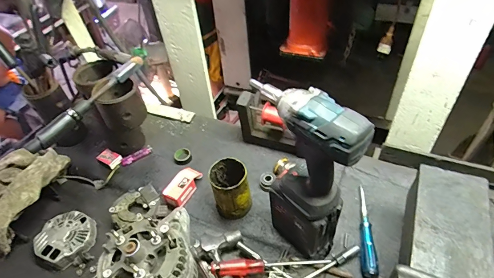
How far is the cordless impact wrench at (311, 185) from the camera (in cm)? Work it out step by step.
Edges: (311, 87), (311, 258)
Real size across the line of sight ≈ 28.0 cm
Size in pixels = 258 - 87 = 171 px
Focal length ≈ 320 px
Distance from the camera = focal length × real size / size in pixels = 320 × 28.0 / 171 = 52.4 cm
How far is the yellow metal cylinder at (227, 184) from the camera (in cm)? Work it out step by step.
Edges: (224, 158), (238, 218)
Real size across the line of sight ≈ 12.7 cm
Size in pixels = √((238 - 224)² + (218 - 158)²) = 62 px
Distance from the camera = focal length × real size / size in pixels = 320 × 12.7 / 62 = 65.5 cm
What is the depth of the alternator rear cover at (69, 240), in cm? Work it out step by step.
Edges: (32, 240), (96, 240)
Real size across the line of sight ≈ 13.2 cm
Size in pixels = 96 - 32 = 64 px
Distance from the camera = focal length × real size / size in pixels = 320 × 13.2 / 64 = 66.0 cm
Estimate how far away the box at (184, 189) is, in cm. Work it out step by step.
Edges: (197, 170), (168, 204)
Real size across the line of sight ≈ 9.7 cm
Size in pixels = √((197 - 168)² + (204 - 170)²) = 45 px
Distance from the camera = focal length × real size / size in pixels = 320 × 9.7 / 45 = 69.0 cm
